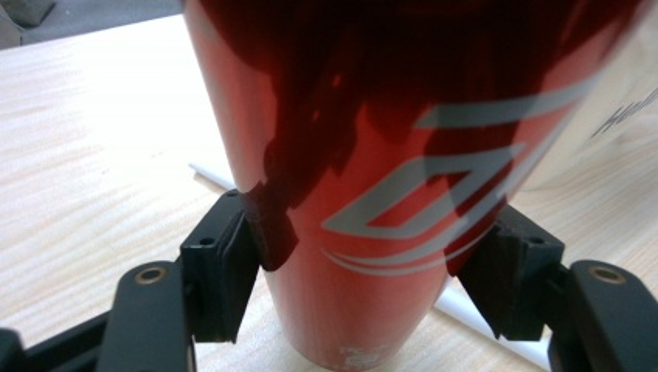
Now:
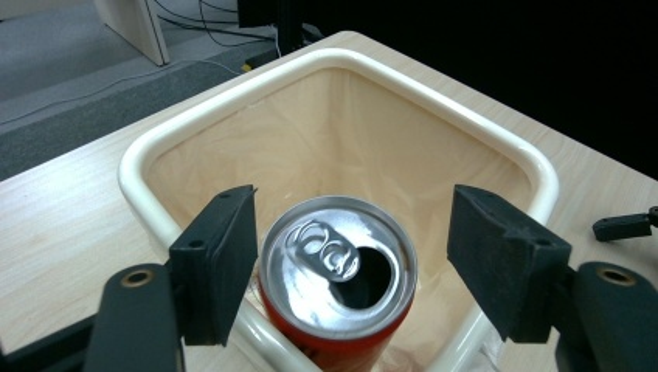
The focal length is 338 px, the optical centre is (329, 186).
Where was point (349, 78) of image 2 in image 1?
out of view
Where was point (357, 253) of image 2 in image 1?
out of view
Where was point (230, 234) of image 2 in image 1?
on the gripper
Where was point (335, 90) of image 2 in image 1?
out of view
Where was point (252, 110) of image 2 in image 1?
out of view
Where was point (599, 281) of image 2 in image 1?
on the gripper
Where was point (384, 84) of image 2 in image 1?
out of view
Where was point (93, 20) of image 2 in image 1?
out of view
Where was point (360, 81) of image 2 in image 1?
out of view
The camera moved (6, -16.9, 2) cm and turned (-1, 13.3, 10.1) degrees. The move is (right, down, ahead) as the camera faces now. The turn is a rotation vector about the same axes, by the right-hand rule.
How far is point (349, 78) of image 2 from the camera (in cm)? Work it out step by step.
Match in image 1: out of view, so can't triangulate
Depth ≈ 21.9 cm
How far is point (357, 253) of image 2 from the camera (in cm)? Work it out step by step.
Match in image 1: out of view, so can't triangulate
Depth ≈ 11.9 cm
